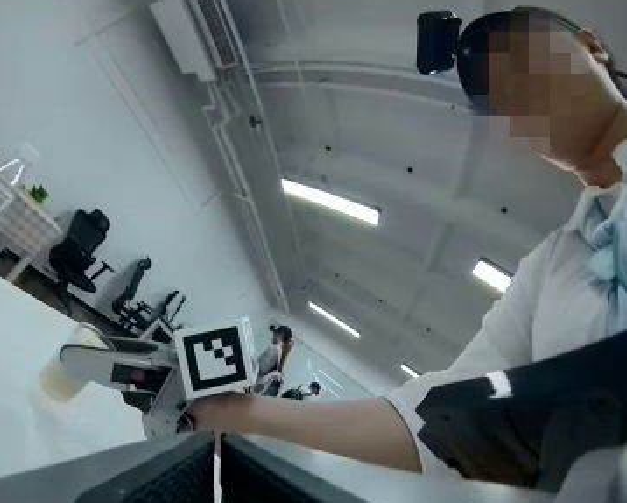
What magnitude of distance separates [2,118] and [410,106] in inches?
145.11

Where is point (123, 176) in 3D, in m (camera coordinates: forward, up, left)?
(2.530, 0.977, 2.065)

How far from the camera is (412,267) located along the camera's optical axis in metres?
4.137

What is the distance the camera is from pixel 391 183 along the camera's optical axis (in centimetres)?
334.7

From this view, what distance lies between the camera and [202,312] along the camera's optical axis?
14.724 ft

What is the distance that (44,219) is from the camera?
1.167m

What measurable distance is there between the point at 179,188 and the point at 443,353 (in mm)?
5344

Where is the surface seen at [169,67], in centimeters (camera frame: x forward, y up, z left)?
(255.0, 221.1, 143.9)

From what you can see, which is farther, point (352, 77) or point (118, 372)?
point (352, 77)

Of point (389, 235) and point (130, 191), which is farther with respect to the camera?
point (389, 235)

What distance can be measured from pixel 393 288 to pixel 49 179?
5123mm

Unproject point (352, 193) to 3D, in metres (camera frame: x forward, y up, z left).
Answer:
(3.875, 0.795, -0.552)

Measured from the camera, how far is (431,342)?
5012 millimetres

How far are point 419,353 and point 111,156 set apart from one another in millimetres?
6231

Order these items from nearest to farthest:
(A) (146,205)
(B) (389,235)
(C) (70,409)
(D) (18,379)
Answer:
(D) (18,379), (C) (70,409), (A) (146,205), (B) (389,235)

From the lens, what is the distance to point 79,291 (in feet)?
7.659

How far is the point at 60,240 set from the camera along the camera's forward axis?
2.000m

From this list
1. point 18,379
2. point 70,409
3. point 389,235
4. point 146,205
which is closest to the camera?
point 18,379

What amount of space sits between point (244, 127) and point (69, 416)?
355.6cm

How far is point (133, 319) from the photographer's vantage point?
8.633 ft

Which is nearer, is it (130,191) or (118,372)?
(118,372)

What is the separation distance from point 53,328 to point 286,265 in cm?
506.4

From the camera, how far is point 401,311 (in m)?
5.135
